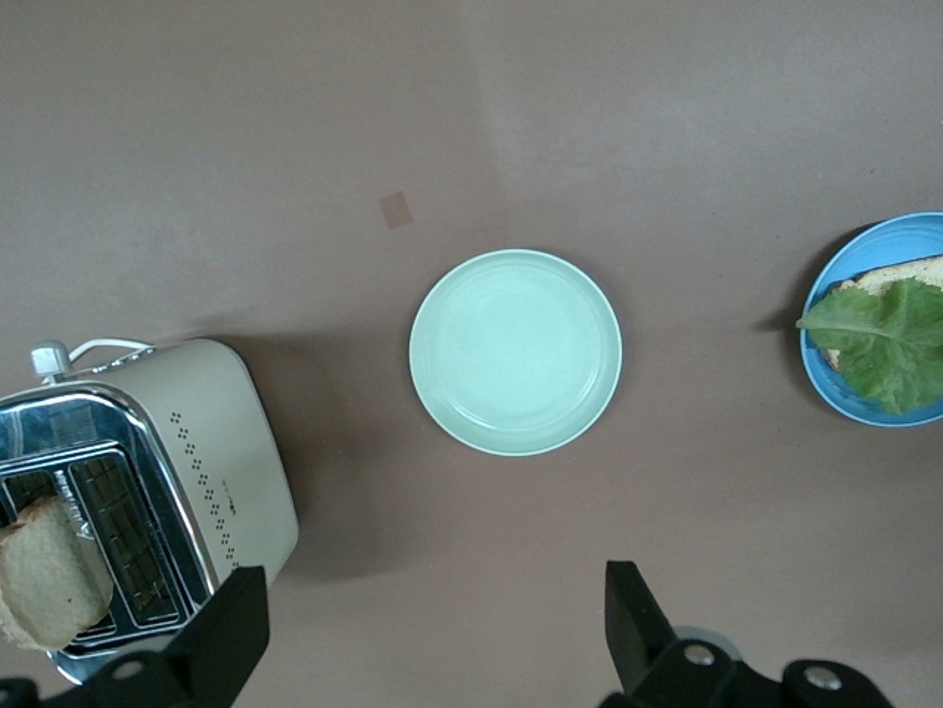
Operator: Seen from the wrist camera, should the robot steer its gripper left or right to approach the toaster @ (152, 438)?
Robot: Left
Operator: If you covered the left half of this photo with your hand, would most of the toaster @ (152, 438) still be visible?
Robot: No
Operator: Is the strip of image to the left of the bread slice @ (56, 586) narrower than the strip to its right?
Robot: Yes
